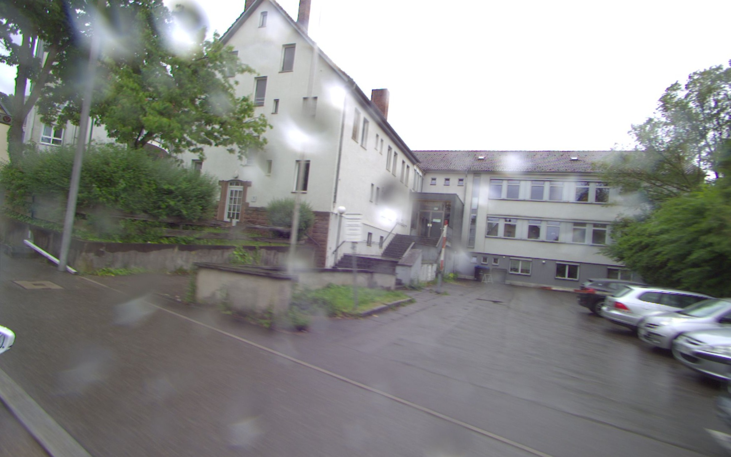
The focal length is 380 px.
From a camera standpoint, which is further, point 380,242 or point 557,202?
point 557,202

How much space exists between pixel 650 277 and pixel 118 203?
2414 cm

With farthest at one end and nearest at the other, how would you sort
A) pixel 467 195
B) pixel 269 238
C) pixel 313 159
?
pixel 467 195
pixel 313 159
pixel 269 238

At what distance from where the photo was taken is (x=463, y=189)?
115ft

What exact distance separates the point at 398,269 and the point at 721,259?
1157 cm

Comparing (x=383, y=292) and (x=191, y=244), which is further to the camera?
(x=383, y=292)

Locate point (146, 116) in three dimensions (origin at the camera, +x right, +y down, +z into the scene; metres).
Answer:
(-5.95, -3.17, 10.12)

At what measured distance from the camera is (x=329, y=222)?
726 inches

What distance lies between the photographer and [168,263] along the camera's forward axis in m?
9.88

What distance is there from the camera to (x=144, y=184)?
30.4 feet

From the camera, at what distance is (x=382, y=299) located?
10.5m

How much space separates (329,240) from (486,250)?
1978 centimetres

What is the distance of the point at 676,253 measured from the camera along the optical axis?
14105 millimetres

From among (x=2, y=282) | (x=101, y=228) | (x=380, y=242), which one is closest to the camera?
(x=2, y=282)

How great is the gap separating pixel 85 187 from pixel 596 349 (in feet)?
40.6

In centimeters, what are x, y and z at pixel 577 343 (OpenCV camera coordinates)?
(494, 237, 883)

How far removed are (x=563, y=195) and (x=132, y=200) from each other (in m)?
32.1

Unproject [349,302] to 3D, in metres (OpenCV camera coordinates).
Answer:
(-0.42, 1.46, 8.84)

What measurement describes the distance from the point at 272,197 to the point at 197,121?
865cm

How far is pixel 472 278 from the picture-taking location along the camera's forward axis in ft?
112

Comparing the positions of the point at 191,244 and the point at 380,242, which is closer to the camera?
the point at 191,244

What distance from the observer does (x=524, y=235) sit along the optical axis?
32.8 metres

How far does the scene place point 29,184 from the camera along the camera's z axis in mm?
10000
